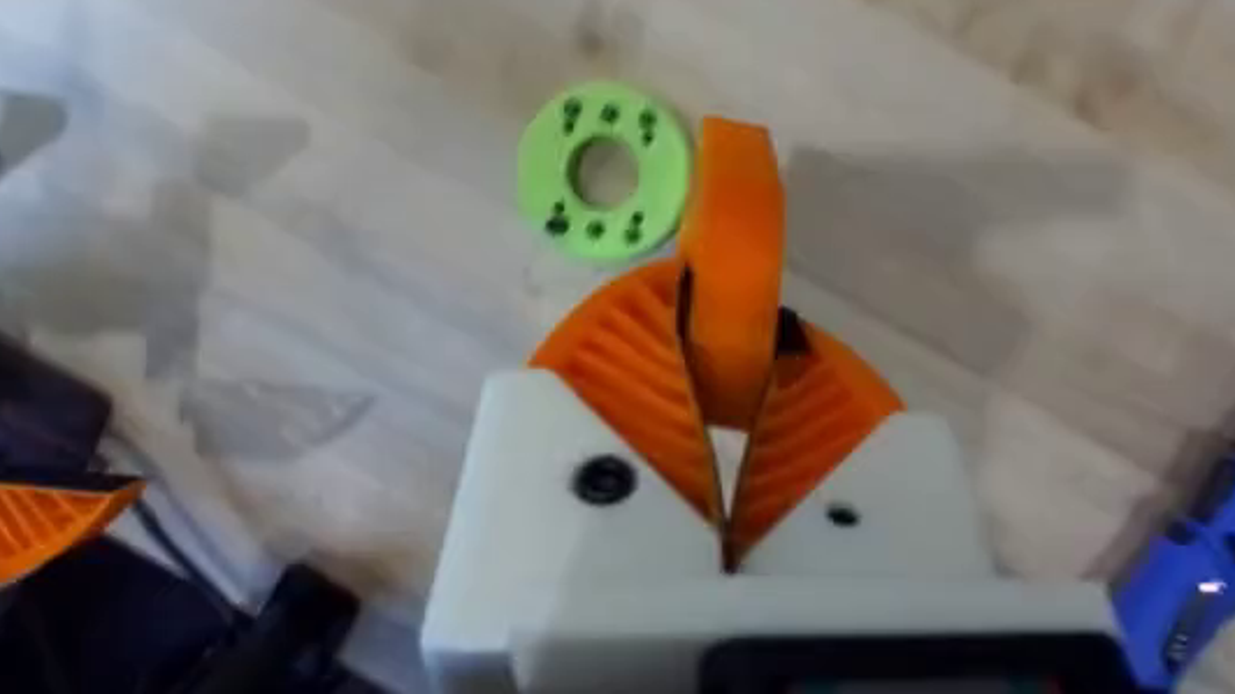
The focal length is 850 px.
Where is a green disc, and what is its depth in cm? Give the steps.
Pixel: (602, 110)
Edge pixels: (604, 82), (604, 258)
Span in pixels = 258 − 82 = 176 px
True span ≈ 8.7 cm
Depth = focal length × true span ÷ span in pixels = 850 × 8.7 ÷ 176 = 42.0 cm
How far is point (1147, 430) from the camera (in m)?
0.44
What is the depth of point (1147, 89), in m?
0.42
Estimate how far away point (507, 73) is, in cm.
43.9
